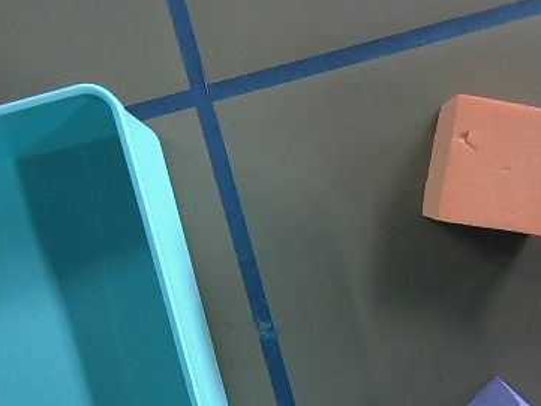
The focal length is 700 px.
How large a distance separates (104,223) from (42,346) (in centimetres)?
7.7

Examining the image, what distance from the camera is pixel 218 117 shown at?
38.9 cm

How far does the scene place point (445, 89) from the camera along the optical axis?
0.38 m

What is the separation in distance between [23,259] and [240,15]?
181mm

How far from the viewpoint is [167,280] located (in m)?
0.29

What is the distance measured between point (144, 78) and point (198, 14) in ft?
0.15

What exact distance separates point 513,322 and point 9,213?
28.7 cm

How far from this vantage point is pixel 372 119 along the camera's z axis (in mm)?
383

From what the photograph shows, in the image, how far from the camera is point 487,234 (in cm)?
38.1

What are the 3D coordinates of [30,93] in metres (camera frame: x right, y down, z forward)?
(-0.131, -0.060, 0.396)

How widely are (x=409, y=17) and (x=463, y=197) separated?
11.5 cm

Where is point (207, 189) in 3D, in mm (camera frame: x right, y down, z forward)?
(-35, -7, 391)

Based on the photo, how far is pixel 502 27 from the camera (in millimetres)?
377

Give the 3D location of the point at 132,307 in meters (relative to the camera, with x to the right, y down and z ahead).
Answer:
(-0.076, 0.058, 0.393)

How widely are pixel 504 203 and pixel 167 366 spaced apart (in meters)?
0.20

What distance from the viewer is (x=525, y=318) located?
382 mm

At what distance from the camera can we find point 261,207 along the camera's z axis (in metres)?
0.39

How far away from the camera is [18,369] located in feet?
1.31
